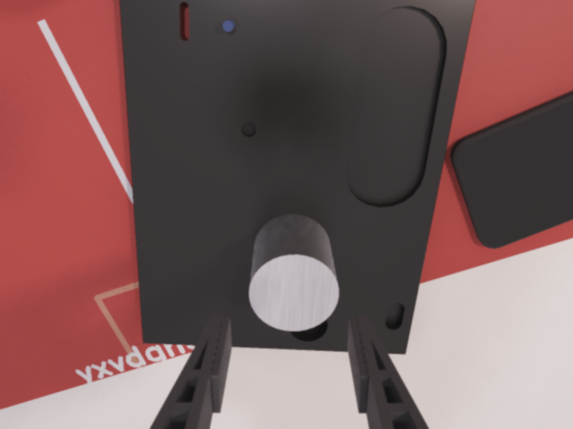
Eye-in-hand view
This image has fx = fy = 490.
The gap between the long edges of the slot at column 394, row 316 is 1 cm.
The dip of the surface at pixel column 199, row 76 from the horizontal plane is 0°.
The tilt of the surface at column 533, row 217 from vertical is 90°.
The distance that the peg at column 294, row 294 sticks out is 5 cm.
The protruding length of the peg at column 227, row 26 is 1 cm.
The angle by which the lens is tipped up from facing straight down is 24°.
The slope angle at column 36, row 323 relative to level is 0°.
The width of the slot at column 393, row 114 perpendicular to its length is 4 cm.
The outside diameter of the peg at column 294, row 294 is 4 cm.
